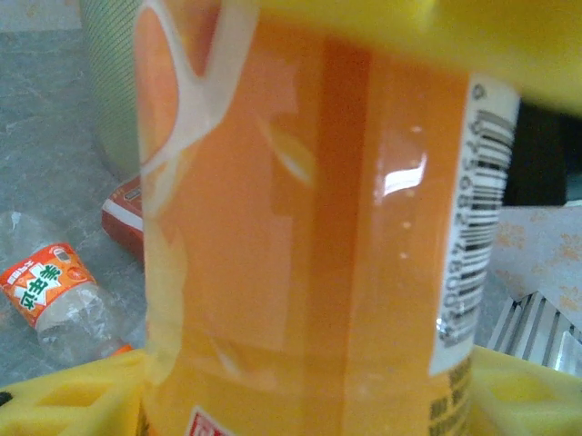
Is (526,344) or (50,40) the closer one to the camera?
(50,40)

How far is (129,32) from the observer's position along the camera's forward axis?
0.255m

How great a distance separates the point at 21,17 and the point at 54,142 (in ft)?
0.650

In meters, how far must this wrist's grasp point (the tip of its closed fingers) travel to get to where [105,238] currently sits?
0.315

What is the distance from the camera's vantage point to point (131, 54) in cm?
27.0

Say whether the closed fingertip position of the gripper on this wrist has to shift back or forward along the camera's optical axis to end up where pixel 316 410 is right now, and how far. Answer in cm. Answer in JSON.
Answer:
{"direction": "back", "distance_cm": 4.2}

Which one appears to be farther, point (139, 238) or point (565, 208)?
point (565, 208)

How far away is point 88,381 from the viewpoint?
70mm

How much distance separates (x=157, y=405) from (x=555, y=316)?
715mm

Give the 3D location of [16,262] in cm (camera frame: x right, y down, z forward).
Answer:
(-19.9, 3.3, 26.1)

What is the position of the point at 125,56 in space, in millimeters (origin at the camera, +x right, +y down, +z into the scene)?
(-125, -126, 275)

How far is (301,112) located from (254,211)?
0.015m

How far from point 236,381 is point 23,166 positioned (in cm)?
40.7

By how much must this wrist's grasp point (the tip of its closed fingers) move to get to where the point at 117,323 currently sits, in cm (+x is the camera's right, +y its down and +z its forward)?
(-14.9, 5.7, 21.7)

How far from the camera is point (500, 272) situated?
2.085ft

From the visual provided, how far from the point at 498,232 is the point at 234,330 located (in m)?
0.671

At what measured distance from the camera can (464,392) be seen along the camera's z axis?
0.193 ft

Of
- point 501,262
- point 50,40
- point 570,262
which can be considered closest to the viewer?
point 50,40

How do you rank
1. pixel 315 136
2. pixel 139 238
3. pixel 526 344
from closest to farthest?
pixel 315 136
pixel 139 238
pixel 526 344

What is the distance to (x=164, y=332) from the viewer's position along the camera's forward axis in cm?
6.0

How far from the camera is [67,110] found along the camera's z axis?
0.418 metres

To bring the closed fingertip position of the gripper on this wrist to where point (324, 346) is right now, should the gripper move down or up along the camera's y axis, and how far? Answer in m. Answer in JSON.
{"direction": "up", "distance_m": 0.016}

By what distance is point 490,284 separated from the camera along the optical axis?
567 mm

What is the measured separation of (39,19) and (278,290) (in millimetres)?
588

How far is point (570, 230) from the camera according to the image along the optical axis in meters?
0.539

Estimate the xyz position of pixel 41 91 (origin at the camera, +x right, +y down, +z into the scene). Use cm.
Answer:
(-28.9, -15.1, 41.8)

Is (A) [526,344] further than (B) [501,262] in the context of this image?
No
